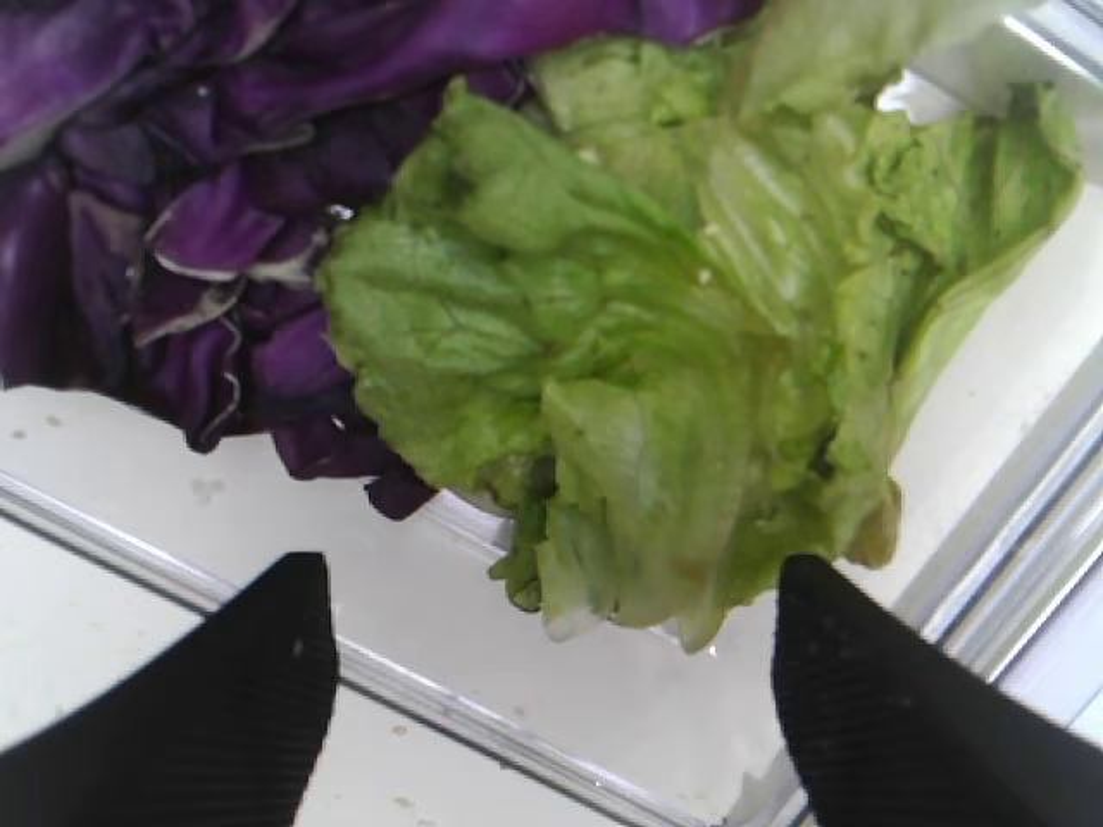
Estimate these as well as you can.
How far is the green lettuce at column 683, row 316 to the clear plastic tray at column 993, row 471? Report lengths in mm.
81 mm.
